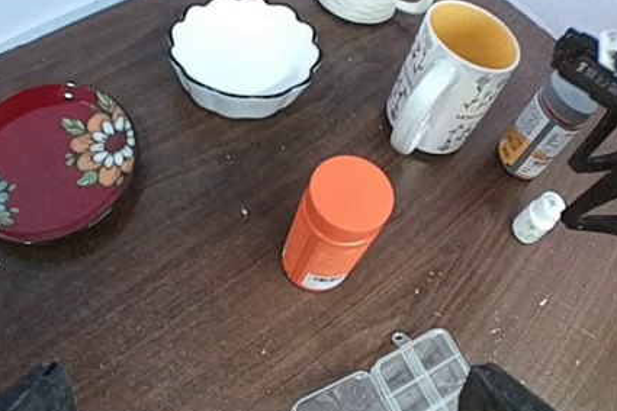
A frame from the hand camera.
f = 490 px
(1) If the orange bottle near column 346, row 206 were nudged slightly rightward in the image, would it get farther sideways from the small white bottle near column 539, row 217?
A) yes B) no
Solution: B
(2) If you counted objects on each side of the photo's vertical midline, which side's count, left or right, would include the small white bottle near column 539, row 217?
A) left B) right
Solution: B
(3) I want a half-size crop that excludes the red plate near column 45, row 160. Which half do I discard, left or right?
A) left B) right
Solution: A
